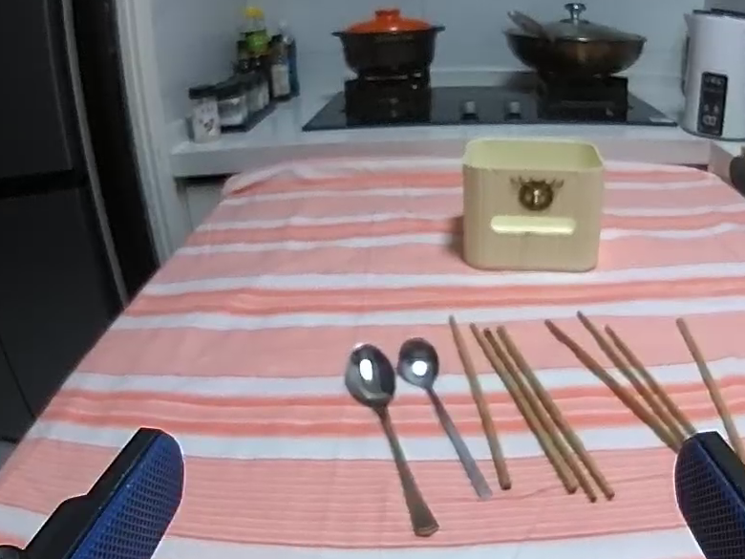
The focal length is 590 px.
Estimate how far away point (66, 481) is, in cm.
38.4
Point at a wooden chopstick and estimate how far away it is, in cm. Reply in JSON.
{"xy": [507, 340], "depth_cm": 55.3}
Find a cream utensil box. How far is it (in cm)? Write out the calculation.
Pixel: (528, 193)
Endpoints: (464, 203), (602, 206)
Span in the image = sqrt((602 - 464)**2 + (206 - 203)**2) = 138 px
Physical span ~ 15.6 cm
Distance = focal length * physical span / span in the image = 590 * 15.6 / 138 = 66.7 cm
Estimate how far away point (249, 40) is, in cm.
134.9
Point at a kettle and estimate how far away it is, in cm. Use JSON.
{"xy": [719, 85], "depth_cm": 95.1}
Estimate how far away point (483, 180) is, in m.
0.65
